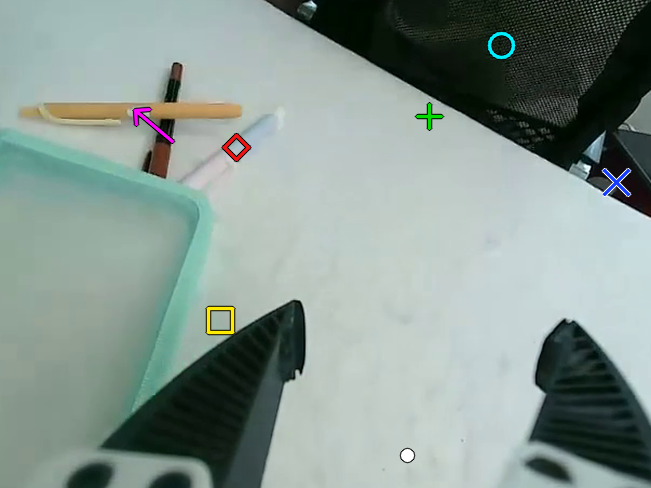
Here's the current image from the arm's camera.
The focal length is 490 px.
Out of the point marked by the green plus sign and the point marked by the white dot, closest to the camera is the point marked by the white dot.
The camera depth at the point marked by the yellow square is 27 cm.
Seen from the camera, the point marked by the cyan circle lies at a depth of 58 cm.
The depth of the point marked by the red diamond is 35 cm.
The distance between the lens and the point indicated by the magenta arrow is 33 cm.
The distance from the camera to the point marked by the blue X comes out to 107 cm.
